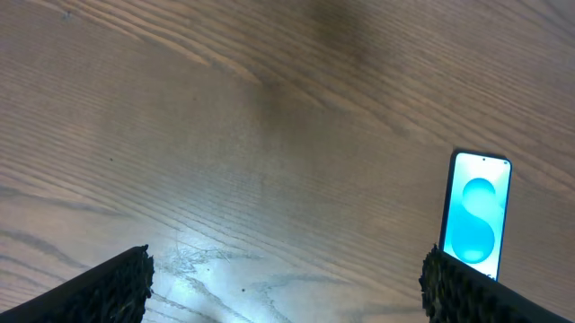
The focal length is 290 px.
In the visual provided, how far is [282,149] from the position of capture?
1.074 feet

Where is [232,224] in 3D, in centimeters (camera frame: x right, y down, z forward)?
(-6.3, 6.9, 31.9)

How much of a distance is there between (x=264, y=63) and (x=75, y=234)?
271 millimetres

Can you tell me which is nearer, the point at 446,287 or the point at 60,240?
the point at 446,287

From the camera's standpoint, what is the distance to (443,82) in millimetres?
352

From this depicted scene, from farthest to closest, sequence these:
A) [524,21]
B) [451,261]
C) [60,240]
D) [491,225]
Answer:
1. [524,21]
2. [491,225]
3. [60,240]
4. [451,261]

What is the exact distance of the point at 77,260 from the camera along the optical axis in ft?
0.985

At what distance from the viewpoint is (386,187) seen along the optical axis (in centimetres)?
34.0

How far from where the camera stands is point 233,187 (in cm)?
32.0

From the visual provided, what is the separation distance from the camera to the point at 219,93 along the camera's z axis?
1.053 ft

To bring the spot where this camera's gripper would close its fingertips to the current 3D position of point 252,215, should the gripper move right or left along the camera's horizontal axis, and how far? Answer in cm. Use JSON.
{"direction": "left", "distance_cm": 4.1}

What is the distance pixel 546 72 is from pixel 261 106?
365 millimetres

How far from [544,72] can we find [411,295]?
328 millimetres

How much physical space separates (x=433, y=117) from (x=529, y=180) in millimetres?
150

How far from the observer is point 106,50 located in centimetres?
30.9

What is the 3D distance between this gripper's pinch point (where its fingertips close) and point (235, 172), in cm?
23.4

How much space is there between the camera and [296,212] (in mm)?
327

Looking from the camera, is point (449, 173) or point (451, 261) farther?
point (449, 173)

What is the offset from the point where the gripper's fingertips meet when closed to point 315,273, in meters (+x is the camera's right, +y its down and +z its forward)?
(0.030, 0.092, 0.233)

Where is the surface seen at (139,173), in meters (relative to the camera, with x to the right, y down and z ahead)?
(-0.160, 0.013, 0.309)

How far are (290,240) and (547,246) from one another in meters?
0.325

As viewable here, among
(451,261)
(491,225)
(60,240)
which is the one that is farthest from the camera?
(491,225)

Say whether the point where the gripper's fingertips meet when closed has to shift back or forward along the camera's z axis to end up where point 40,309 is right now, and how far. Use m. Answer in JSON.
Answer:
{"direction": "back", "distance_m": 0.037}

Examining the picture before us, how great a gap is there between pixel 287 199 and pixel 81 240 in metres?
0.220

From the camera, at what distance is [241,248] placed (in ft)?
1.049

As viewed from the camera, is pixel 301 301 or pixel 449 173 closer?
pixel 301 301

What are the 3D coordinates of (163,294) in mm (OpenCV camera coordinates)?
(-135, 142, 309)
